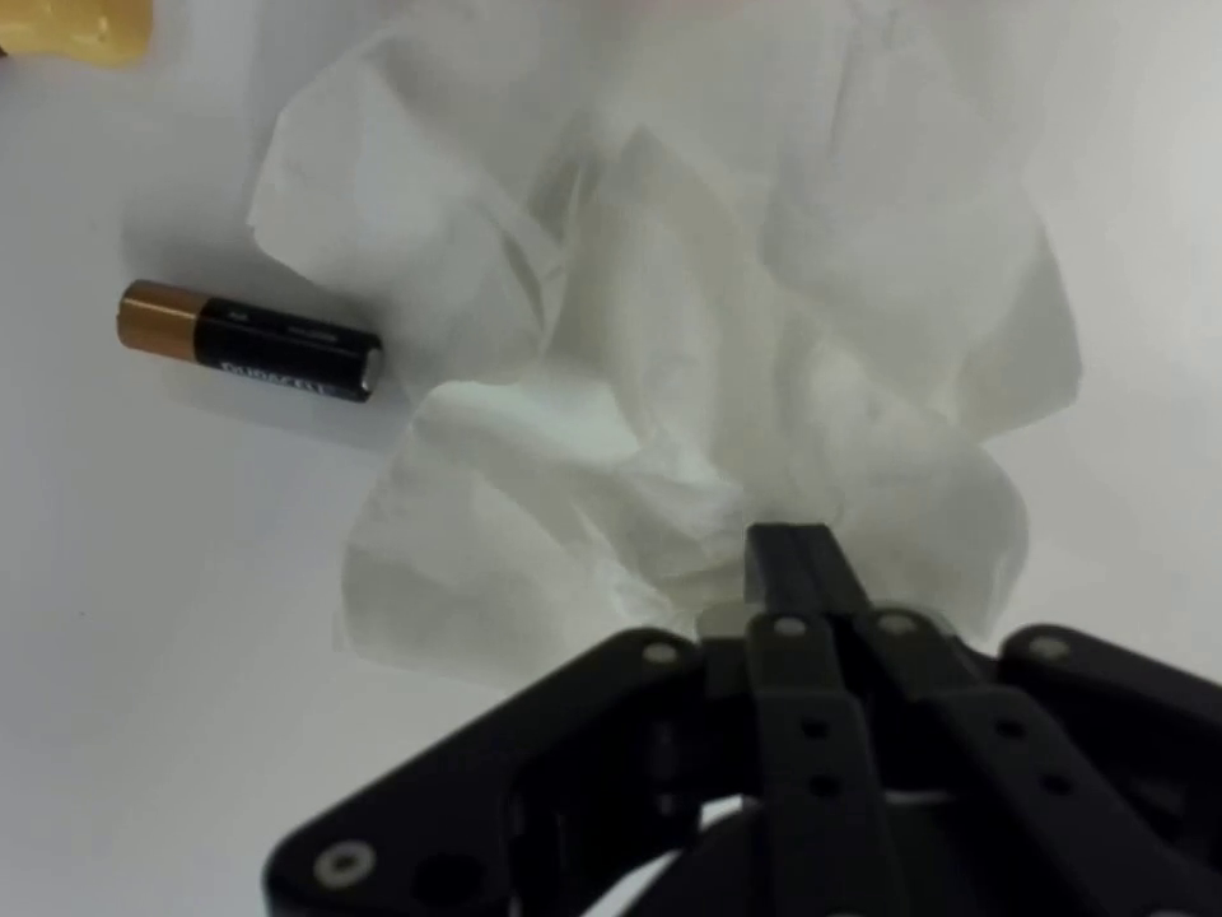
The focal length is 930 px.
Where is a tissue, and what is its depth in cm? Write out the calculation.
Position in the image: (684, 395)
Edge pixels: (394, 350), (1063, 282)
Apparent size = sqrt((1063 - 394)**2 + (350 - 282)**2) = 672 px
Physical size ~ 12.1 cm
Depth = focal length * physical size / apparent size = 930 * 12.1 / 672 = 16.7 cm
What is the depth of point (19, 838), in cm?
24.0
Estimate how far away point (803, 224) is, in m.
0.15
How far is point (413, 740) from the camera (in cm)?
21.9
